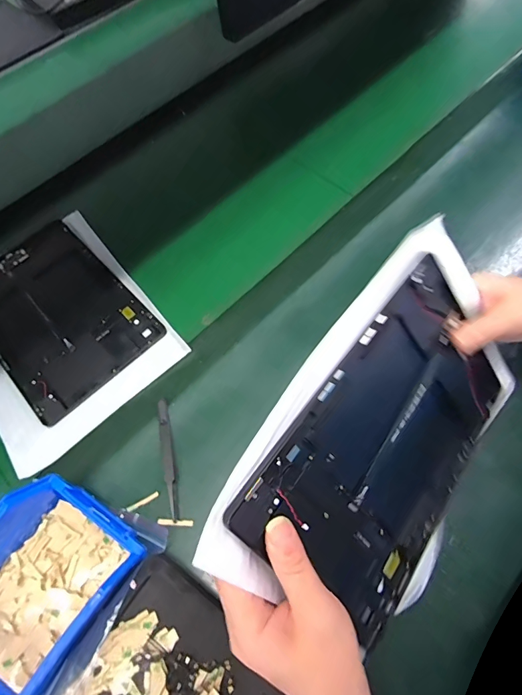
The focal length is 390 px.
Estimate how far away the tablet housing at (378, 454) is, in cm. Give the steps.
Edge pixels: (450, 289), (255, 554)
True size across the line of sight ~ 23.6 cm
Size in the image = sqrt((450 - 255)**2 + (554 - 289)**2) = 329 px
Distance = focal length * true size / size in the image = 390 * 23.6 / 329 = 28.0 cm
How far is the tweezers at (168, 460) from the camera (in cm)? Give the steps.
Edge pixels: (162, 399), (176, 522)
True size across the line of sight ~ 11.7 cm
Size in the image = sqrt((176 - 162)**2 + (522 - 399)**2) = 124 px
Distance = focal length * true size / size in the image = 390 * 11.7 / 124 = 36.8 cm
